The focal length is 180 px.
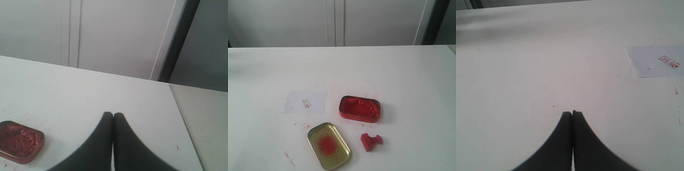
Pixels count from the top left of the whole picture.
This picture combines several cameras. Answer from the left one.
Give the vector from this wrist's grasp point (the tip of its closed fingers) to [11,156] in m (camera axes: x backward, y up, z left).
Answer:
(-0.281, -0.145, 0.234)

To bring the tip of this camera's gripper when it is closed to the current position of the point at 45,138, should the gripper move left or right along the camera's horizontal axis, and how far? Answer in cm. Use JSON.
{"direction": "left", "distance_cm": 18.0}

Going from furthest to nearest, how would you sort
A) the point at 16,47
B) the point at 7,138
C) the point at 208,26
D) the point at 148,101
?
the point at 16,47 > the point at 208,26 > the point at 148,101 > the point at 7,138

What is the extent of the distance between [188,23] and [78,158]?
0.813 m

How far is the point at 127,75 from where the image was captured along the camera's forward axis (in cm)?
94.4

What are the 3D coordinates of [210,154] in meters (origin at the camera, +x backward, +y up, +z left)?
(-0.488, -0.213, -0.268)

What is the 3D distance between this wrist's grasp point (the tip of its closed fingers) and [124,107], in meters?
0.494

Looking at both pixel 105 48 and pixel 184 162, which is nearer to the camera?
pixel 184 162

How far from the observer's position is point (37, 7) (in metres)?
0.818

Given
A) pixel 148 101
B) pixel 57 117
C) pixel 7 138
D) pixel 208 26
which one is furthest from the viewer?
pixel 208 26

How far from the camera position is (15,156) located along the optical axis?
40.0cm

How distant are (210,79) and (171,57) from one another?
24.8 cm

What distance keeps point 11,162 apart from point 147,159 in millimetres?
452

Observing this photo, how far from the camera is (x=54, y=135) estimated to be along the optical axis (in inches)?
18.81

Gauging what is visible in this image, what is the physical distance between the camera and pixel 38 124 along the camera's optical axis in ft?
1.651

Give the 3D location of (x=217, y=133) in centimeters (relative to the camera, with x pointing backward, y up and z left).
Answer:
(-56.2, -17.6, -33.1)

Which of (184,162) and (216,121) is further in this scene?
(216,121)

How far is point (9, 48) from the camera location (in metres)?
0.940

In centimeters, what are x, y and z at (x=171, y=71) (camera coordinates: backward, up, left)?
(-87.4, 3.0, -28.6)

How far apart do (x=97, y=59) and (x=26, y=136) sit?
54.3cm

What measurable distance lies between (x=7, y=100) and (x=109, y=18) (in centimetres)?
52.6

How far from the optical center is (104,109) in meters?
0.586

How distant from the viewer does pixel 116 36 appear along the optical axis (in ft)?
2.752

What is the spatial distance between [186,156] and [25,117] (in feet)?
1.528

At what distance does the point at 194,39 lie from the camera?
0.813m

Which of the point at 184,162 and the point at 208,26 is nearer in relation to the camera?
the point at 184,162

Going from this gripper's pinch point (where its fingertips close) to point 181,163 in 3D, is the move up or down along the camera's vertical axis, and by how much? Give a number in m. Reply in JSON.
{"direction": "down", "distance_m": 0.186}
